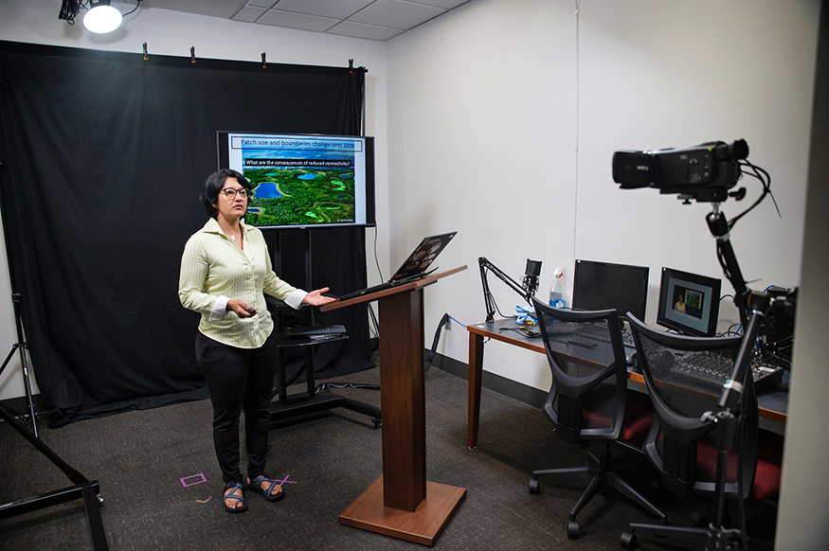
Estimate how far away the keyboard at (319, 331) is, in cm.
352.9
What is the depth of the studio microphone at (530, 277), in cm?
324.4
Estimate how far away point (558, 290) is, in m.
3.336
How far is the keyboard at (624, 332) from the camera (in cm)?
268.8
